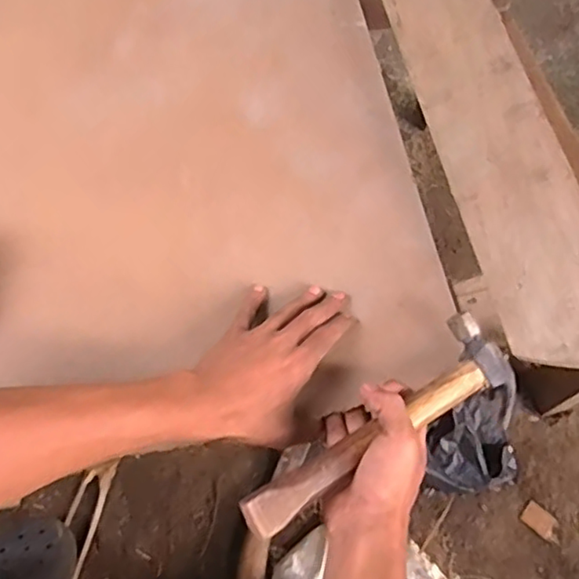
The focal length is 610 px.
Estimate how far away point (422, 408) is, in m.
0.434
